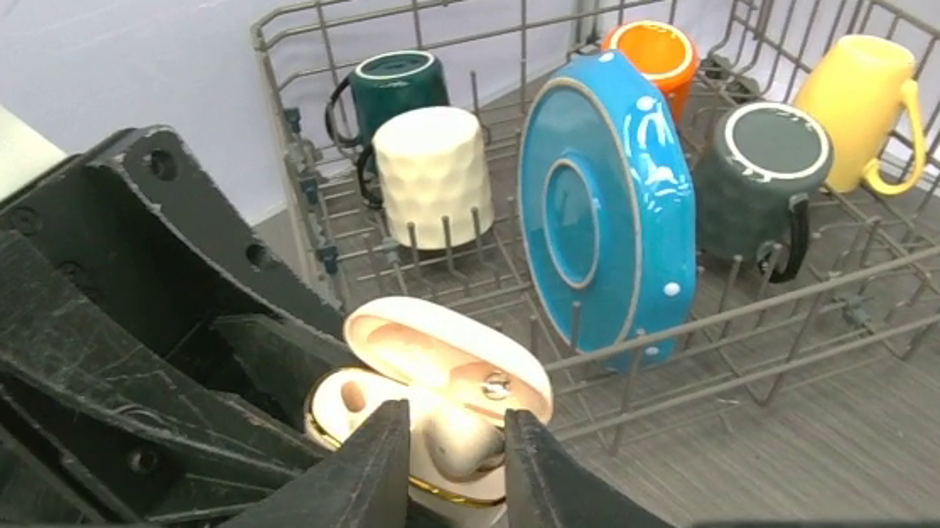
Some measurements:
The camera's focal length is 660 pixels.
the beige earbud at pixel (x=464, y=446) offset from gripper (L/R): Right 0.3 centimetres.
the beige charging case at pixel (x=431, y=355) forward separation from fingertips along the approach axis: 1.7 centimetres.
